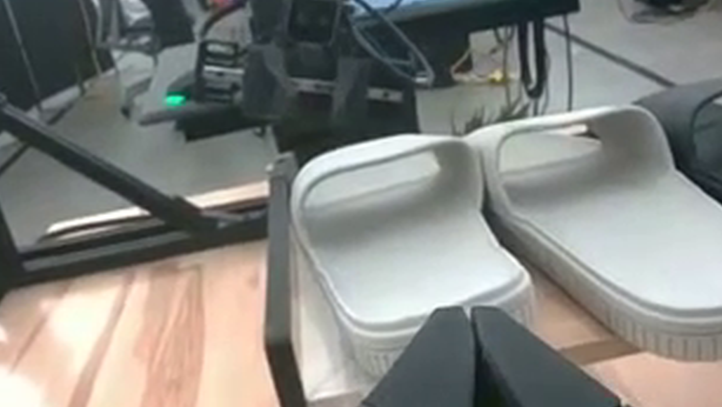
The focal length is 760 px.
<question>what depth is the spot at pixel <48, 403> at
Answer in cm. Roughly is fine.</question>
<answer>62 cm.</answer>
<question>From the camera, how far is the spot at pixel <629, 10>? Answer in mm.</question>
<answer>4976 mm.</answer>
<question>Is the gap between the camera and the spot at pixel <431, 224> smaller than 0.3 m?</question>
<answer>No.</answer>
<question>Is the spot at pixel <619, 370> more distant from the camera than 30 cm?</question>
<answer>Yes.</answer>
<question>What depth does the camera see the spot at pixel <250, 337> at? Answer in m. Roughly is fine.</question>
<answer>0.66 m.</answer>
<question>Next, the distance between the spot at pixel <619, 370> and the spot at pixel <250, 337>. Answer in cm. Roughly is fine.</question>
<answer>30 cm.</answer>
